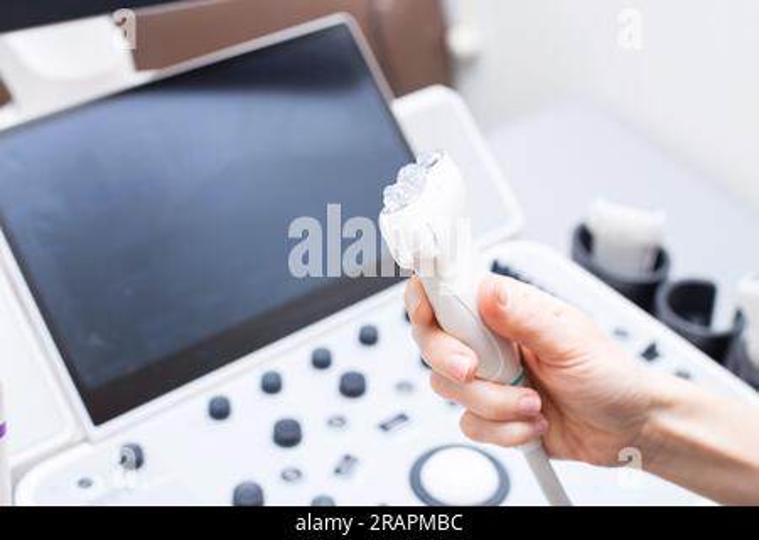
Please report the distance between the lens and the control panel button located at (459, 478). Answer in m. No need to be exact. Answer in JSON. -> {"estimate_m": 0.96}
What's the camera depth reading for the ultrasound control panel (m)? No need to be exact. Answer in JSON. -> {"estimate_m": 1.02}
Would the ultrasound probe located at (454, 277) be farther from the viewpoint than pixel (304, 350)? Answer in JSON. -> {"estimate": false}
